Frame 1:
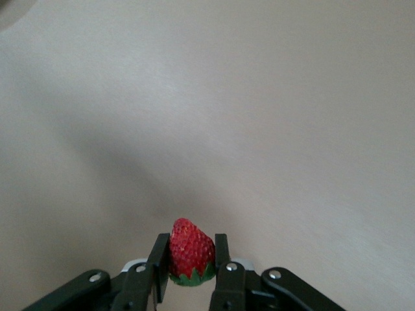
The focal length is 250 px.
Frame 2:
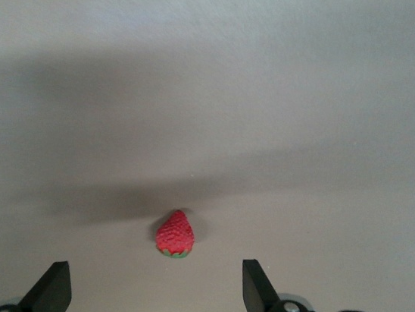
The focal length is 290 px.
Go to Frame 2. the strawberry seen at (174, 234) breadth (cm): 3.2
